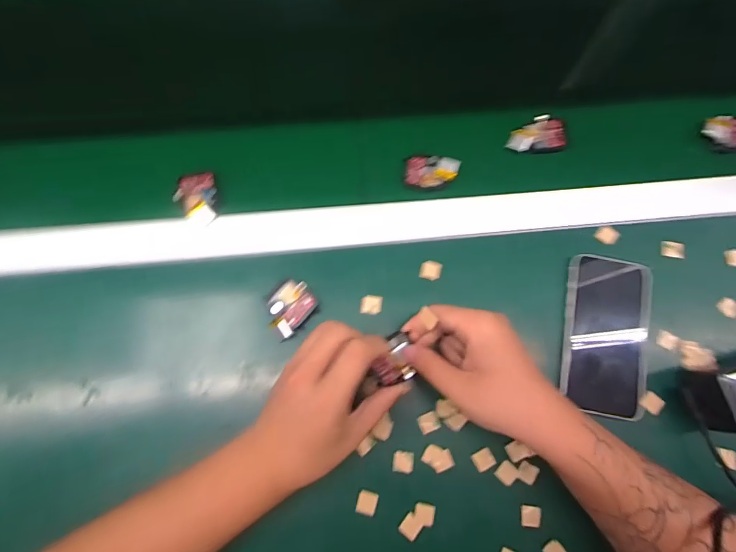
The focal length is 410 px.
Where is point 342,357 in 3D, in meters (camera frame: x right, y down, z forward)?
(-0.018, 0.057, 0.285)

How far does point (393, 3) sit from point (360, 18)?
7.9cm

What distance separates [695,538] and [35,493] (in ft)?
1.714

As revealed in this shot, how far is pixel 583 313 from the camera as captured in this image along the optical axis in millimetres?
383

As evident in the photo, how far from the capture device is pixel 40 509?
0.356 meters

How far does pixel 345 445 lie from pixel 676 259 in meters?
0.367

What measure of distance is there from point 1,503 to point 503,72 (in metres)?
1.089

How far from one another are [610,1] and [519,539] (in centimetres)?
90.0

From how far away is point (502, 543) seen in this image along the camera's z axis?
1.143 ft

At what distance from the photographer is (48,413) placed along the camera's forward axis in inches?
14.35

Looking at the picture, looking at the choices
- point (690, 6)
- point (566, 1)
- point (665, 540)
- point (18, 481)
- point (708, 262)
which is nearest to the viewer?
point (665, 540)

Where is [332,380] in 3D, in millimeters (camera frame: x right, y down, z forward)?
(-24, 72, 282)

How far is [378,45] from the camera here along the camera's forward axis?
3.169 feet

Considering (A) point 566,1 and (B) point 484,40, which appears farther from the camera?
(B) point 484,40

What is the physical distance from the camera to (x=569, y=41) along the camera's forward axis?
837 mm

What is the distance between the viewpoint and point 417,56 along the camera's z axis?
97.3 cm

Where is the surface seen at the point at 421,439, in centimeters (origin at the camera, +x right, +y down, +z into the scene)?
(4.7, 14.6, 36.5)

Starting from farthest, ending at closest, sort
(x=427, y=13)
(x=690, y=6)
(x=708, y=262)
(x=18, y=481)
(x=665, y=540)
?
(x=427, y=13)
(x=690, y=6)
(x=708, y=262)
(x=18, y=481)
(x=665, y=540)

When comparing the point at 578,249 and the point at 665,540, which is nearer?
the point at 665,540

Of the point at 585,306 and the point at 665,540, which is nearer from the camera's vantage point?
the point at 665,540

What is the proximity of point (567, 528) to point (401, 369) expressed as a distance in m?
0.197

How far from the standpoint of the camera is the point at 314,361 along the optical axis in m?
0.289

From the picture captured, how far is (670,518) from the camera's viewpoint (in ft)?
0.920
